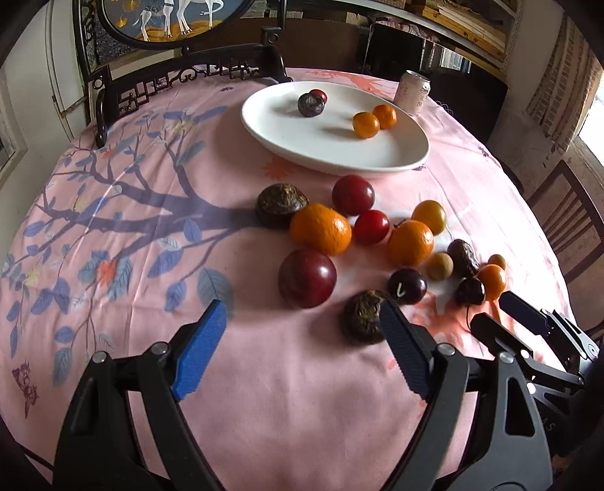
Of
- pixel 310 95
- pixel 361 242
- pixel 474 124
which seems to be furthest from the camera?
pixel 474 124

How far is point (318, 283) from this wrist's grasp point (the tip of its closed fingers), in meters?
0.02

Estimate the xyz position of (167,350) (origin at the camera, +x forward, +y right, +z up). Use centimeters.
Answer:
(6.8, -5.0, -4.1)

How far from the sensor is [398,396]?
125 mm

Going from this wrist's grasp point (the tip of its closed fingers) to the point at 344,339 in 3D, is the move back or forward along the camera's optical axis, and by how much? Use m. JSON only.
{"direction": "forward", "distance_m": 0.020}

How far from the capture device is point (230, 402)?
117 mm

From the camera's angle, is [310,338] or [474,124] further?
[474,124]

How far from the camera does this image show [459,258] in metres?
0.17

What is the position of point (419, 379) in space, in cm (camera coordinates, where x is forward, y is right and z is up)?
(6.5, 4.2, -5.1)

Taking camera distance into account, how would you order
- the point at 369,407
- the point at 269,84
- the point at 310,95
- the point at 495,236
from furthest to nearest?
the point at 269,84
the point at 310,95
the point at 495,236
the point at 369,407

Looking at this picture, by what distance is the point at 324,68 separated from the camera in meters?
0.90

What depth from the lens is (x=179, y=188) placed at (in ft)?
0.70

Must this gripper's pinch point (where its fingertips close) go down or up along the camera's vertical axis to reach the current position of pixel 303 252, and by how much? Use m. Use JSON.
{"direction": "up", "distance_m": 0.027}

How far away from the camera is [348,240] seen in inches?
6.64

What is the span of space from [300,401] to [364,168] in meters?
0.20

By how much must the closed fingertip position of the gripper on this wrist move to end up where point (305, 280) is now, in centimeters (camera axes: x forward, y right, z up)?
(0.9, 0.2, 1.0)

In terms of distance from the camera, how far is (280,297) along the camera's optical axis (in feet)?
0.54

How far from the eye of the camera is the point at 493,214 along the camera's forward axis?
0.25 meters

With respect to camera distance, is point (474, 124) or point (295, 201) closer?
point (295, 201)

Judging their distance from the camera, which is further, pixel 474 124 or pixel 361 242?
pixel 474 124

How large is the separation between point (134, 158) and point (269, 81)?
0.33m

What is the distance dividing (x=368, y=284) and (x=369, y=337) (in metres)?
0.05

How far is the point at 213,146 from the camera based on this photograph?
9.79 inches

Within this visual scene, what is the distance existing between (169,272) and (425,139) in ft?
1.11

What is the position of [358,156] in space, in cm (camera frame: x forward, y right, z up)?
(26.6, 6.9, 10.2)

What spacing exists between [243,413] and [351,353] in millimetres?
84

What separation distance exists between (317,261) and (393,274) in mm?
65
